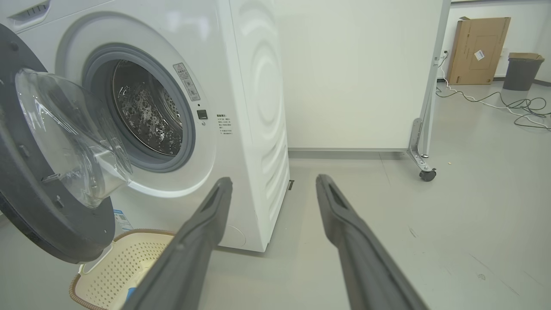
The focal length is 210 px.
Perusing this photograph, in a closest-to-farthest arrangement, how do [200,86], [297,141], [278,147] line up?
[200,86], [278,147], [297,141]

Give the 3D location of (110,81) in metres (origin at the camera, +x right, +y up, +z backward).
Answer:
(-0.415, 0.189, -0.528)

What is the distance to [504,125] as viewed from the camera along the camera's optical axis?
4.342 ft

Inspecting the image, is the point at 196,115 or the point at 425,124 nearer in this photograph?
the point at 196,115

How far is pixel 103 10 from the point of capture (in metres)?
0.403

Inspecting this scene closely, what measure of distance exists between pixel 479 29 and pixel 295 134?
2699 mm

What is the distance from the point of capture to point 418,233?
691 millimetres

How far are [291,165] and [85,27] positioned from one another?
953mm

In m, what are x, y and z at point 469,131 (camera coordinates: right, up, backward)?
(1.220, 0.153, -1.289)

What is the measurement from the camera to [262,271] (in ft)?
2.078

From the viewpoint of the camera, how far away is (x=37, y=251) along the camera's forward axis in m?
0.788

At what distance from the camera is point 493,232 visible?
64.9 cm

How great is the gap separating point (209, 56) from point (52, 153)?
0.302 meters

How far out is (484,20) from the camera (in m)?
2.154

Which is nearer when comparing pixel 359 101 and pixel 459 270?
pixel 459 270

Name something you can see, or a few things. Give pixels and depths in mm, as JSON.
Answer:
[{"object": "cardboard box", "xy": [477, 49], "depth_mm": 2279}]

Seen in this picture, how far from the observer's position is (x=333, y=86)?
985 mm

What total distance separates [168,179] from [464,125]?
69.70 inches
